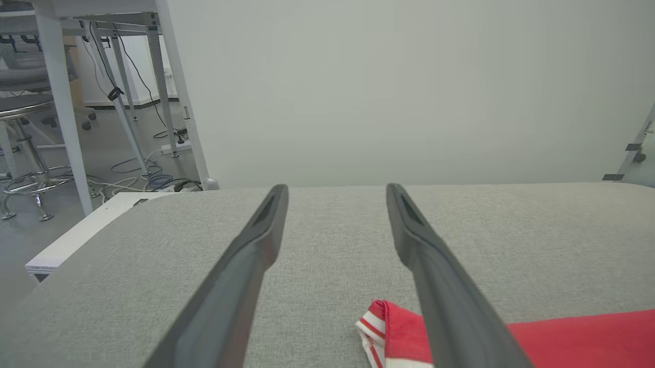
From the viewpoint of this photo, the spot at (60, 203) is 1.10 metres away.
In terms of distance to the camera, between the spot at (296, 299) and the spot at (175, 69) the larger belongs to the spot at (175, 69).
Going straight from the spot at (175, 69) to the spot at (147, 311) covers 0.57 metres.
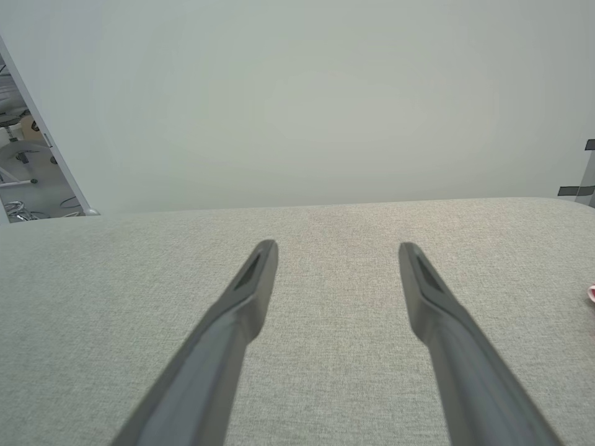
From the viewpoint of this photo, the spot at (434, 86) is 0.51 metres away.
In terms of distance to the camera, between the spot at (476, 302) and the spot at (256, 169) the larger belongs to the spot at (256, 169).
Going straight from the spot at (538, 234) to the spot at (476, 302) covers 0.16 metres.
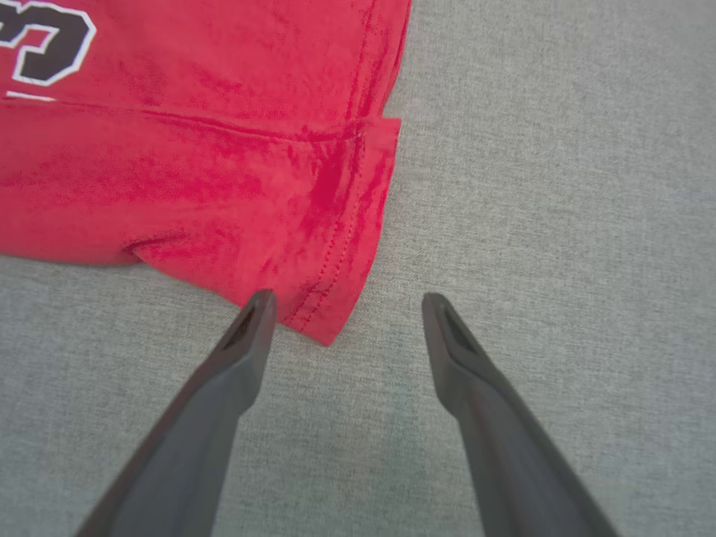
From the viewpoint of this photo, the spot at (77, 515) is 0.13 metres away.
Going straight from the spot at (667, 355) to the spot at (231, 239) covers 0.19 metres.
